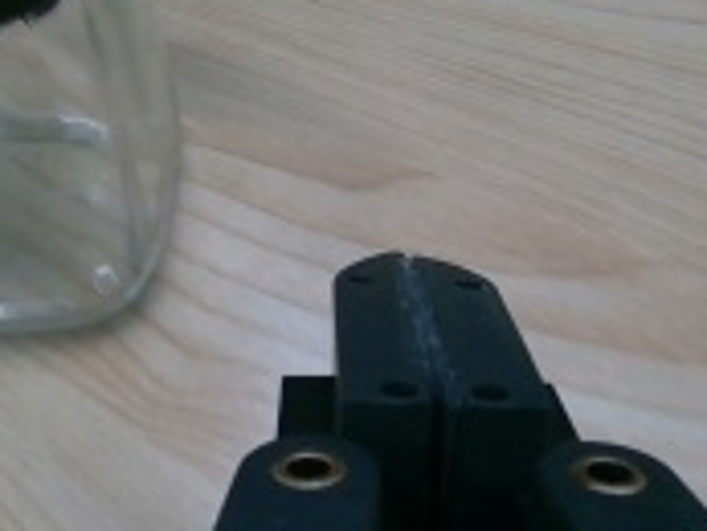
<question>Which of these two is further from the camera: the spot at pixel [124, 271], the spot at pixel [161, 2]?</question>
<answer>The spot at pixel [161, 2].</answer>
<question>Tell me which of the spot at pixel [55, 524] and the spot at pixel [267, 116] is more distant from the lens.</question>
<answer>The spot at pixel [267, 116].</answer>
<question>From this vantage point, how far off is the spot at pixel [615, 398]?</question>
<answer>0.153 meters.</answer>
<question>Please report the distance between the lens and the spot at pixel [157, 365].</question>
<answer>0.162 meters.</answer>
